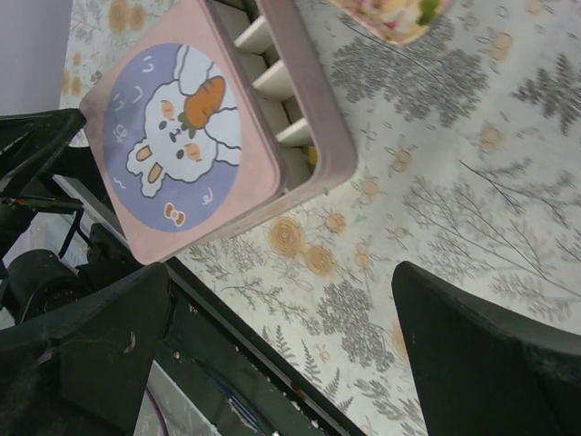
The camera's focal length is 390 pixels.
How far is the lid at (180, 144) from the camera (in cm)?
34.8
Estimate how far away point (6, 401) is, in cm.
6.3
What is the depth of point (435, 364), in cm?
10.9
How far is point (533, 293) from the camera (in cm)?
25.9
